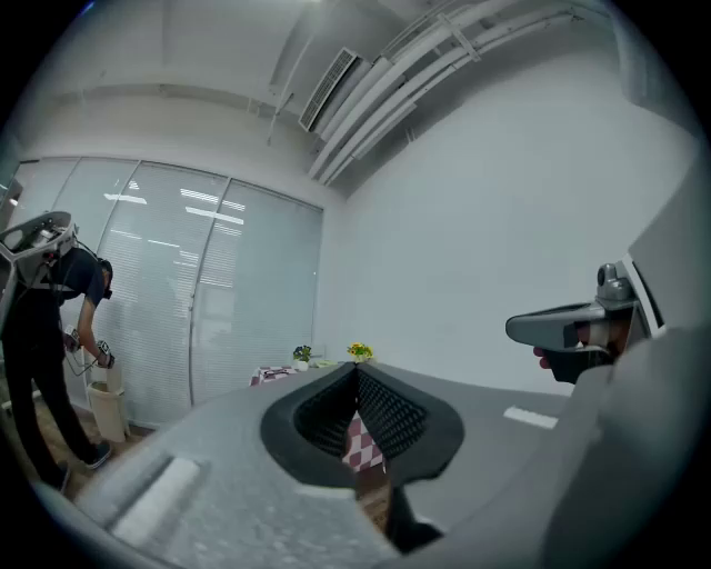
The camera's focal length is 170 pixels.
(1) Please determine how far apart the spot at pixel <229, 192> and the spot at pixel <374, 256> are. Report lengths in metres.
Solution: 1.55
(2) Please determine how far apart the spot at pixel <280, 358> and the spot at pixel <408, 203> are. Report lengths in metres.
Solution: 1.71
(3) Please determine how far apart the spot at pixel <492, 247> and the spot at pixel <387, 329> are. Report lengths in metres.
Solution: 0.84
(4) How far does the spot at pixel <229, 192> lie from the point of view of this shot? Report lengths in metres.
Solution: 1.28
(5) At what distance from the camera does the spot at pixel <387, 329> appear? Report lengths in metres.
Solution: 1.17
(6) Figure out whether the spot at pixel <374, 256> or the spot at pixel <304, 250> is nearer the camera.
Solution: spot at pixel <374, 256>
